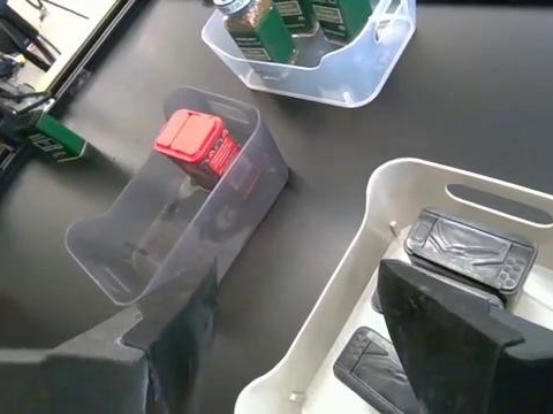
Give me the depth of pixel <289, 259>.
Approximately 344 millimetres.
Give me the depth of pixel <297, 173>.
Approximately 383 millimetres.
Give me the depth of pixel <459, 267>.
Approximately 200 millimetres.
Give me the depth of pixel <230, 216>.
Approximately 327 millimetres.
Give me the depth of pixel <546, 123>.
Approximately 299 millimetres.
